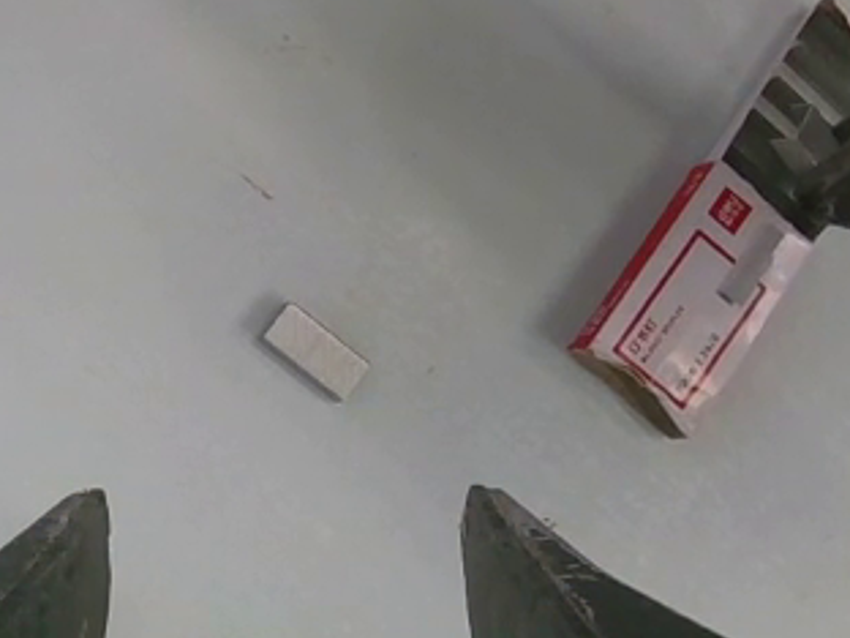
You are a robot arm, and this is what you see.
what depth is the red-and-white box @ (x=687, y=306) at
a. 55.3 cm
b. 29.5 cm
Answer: b
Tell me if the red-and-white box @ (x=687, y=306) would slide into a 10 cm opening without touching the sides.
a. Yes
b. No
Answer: a
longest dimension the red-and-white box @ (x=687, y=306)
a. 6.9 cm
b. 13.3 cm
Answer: a
